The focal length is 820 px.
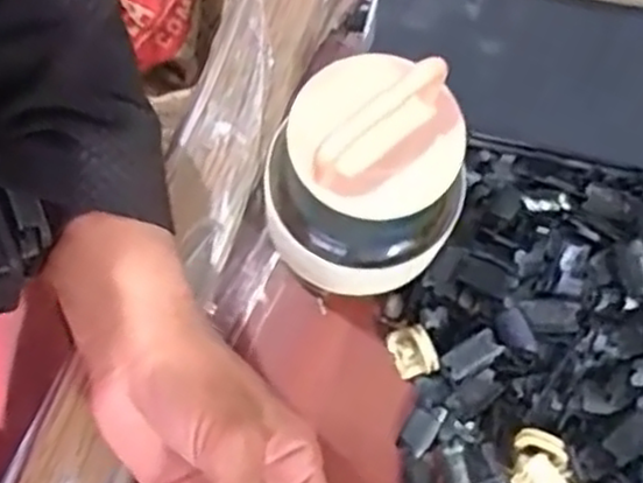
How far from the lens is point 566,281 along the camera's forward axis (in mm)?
350

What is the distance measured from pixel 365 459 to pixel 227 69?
191 millimetres

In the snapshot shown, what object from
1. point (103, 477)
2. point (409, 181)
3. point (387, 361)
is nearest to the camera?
point (409, 181)

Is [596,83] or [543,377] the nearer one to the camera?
[543,377]

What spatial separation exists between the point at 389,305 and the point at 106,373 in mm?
132

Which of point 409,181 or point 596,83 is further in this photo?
point 596,83

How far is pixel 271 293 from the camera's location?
0.376 m

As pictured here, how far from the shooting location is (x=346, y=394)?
1.198ft

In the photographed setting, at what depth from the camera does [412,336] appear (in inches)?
14.15

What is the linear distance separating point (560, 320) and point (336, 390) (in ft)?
0.331

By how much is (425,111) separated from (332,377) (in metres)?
0.140

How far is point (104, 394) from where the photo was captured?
0.990 ft

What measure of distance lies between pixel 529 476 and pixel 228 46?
0.778 ft

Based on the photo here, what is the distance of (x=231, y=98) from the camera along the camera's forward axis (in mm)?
384

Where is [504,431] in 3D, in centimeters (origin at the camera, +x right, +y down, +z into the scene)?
(7.7, 8.0, 34.8)

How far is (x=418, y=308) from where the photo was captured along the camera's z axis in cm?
36.3

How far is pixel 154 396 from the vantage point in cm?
28.3

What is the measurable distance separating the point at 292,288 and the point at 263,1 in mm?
139

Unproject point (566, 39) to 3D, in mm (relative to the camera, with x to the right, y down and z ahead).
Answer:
(112, -92, 381)

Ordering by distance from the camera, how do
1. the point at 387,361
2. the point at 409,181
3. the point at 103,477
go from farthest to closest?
1. the point at 387,361
2. the point at 103,477
3. the point at 409,181

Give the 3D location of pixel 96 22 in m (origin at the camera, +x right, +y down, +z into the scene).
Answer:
(-0.094, -0.091, 0.337)

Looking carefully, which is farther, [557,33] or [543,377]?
[557,33]

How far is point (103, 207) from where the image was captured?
30.5 centimetres
